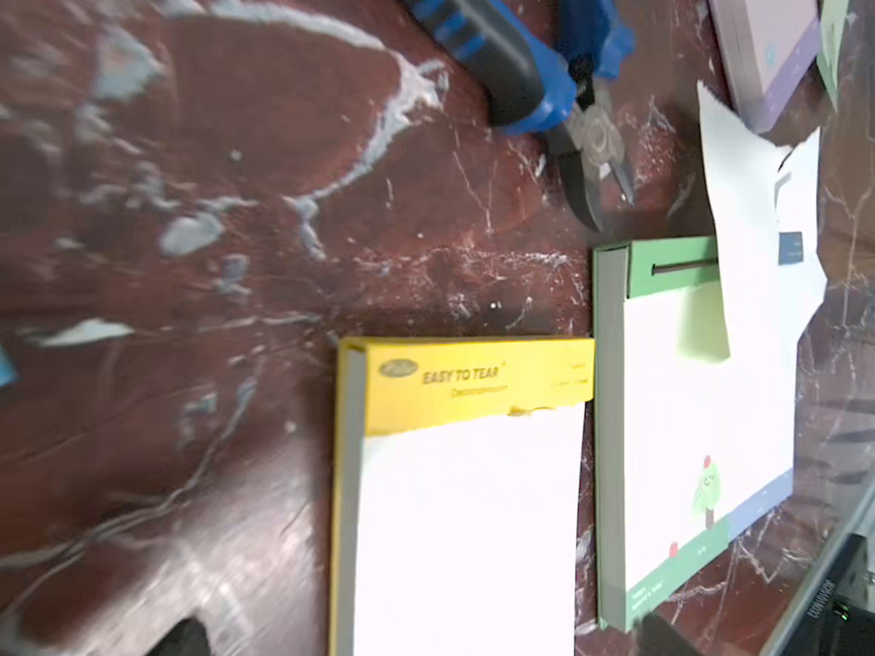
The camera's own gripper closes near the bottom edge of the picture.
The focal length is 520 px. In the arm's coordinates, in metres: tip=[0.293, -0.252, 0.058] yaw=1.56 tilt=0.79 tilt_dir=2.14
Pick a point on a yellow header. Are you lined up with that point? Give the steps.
Yellow header: at (438, 381)
Spot straight below the gripper: (294, 545)
Gap right in the picture ≈ 0.033 m
Gap up in the picture ≈ 0.037 m
Picture right, in the arm's axes = (cos(yaw), sin(yaw)) = (cos(1.56), sin(1.56)) = (0.011, 1.000)
Picture up, in the arm's axes = (-sin(yaw), cos(yaw)) = (-1.000, 0.011)
Move = gap right × picture right + gap up × picture up = 0.033 × (0.011, 1.000) + 0.037 × (-1.000, 0.011) = (-0.037, 0.033) m
Target = tip + move = (0.293, -0.252) + (-0.037, 0.033) = (0.256, -0.219) m
Distance to move = √((-0.037)² + 0.033²) = 0.050 m
Lined up (within 0.02 m)? 0.050 ≥ 0.02, so no
